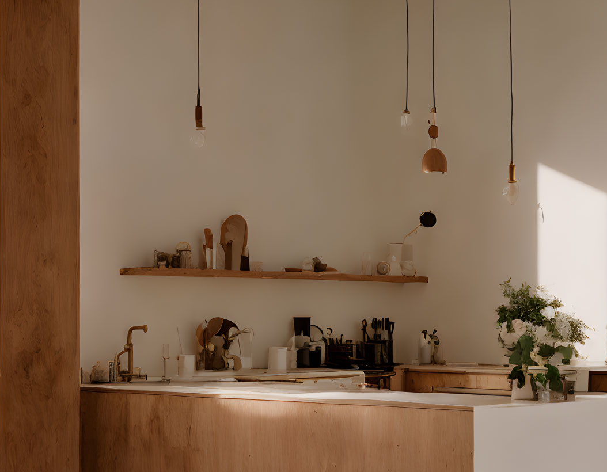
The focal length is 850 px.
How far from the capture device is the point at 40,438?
14.4ft

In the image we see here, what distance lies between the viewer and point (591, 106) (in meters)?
6.20

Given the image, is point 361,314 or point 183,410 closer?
point 183,410

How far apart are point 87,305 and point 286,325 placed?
1.82 metres

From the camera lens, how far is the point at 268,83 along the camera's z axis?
6681mm

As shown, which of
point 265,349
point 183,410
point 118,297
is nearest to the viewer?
point 183,410

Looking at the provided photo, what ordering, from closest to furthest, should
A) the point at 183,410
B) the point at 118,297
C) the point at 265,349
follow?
the point at 183,410 < the point at 118,297 < the point at 265,349

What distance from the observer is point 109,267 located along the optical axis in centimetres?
541

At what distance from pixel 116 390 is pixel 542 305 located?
2.55 metres

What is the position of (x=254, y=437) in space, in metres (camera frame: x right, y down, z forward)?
(-0.22, 0.92, 3.96)

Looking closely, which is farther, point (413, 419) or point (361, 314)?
point (361, 314)

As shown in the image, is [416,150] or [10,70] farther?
[416,150]

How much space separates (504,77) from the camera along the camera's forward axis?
6715 mm

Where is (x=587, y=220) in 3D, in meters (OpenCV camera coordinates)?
(2.09, -0.11, 6.17)

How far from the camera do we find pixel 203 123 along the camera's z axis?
19.2 feet

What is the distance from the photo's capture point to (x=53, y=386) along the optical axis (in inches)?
174

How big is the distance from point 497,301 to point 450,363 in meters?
0.63

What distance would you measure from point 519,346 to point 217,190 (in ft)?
10.0

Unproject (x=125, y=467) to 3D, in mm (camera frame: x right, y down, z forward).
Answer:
(-904, 1180, 4469)

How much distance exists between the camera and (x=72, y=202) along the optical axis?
4.44m

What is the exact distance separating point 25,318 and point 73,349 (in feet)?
0.94

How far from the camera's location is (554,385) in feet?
12.0

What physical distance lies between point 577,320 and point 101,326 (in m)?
3.20
